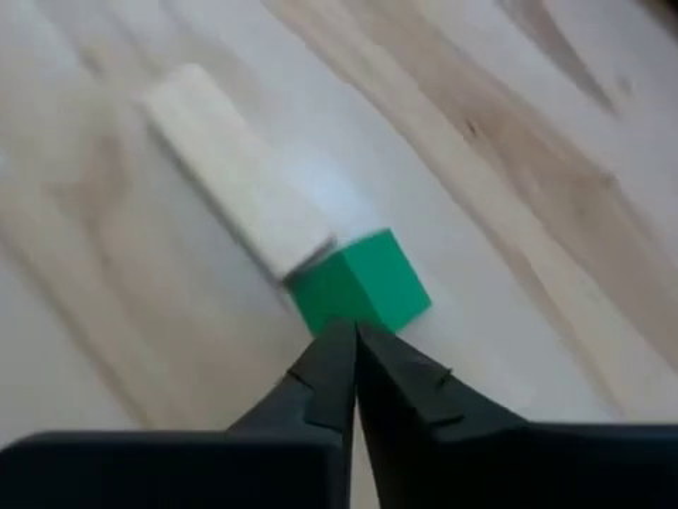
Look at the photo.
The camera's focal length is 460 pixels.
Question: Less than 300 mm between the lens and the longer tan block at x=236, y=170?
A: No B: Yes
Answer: B

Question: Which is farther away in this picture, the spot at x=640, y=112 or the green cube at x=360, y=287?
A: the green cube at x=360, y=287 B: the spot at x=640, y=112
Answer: B

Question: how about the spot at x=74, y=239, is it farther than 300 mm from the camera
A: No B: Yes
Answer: A

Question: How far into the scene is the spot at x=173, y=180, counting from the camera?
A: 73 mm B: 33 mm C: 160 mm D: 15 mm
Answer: C

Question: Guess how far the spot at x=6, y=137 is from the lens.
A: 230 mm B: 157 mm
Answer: B

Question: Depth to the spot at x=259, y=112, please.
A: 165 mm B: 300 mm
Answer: A

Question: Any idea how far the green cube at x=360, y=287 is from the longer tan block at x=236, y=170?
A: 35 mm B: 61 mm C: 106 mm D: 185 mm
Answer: B

